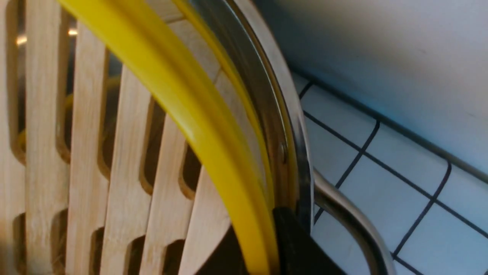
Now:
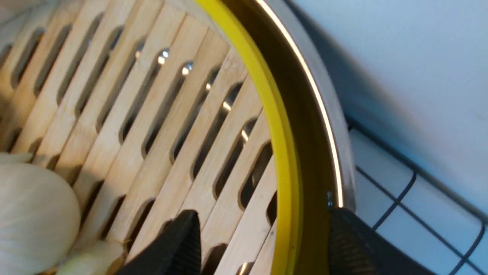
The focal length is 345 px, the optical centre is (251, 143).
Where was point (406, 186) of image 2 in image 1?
[369, 136]
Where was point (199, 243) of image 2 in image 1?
on the gripper
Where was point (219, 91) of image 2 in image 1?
hidden
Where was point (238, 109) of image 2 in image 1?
hidden
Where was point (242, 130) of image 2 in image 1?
hidden
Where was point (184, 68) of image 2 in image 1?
hidden
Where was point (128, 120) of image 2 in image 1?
hidden
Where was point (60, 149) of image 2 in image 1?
hidden
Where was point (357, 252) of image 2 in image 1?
on the gripper
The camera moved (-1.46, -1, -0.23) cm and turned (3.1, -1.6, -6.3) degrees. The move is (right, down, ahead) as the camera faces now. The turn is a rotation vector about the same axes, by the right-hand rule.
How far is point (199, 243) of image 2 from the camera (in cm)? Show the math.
In image 1: it moves with the camera, so can't triangulate
Estimated depth ~ 11.2 cm
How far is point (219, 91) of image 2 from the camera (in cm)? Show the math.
In image 1: hidden, so can't triangulate
Estimated depth ~ 18.8 cm
